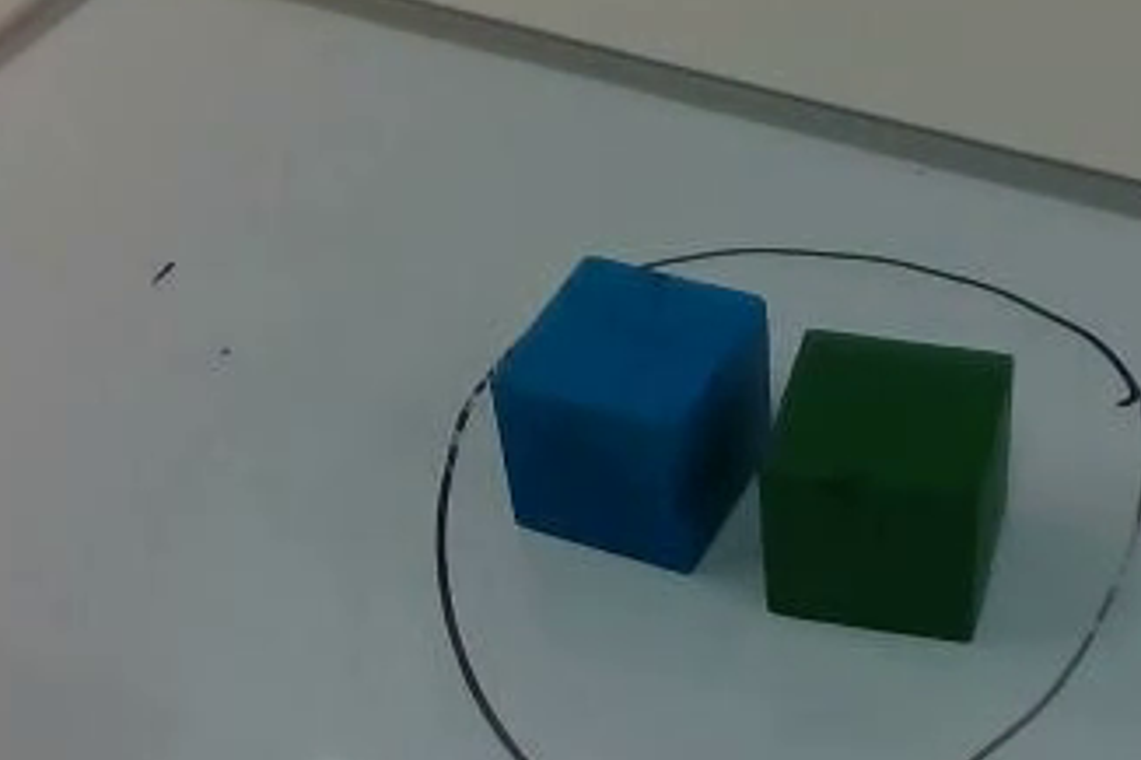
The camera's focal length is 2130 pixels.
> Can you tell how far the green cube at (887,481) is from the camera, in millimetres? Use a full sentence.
Looking through the camera, the green cube at (887,481) is about 468 millimetres away.
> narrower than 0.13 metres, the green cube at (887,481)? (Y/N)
Y
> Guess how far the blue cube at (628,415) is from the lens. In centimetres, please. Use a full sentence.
From the viewpoint of this photo, the blue cube at (628,415) is 48.7 centimetres away.
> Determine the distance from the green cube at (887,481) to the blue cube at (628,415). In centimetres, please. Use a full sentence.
The segment joining the green cube at (887,481) and the blue cube at (628,415) has a length of 6.3 centimetres.
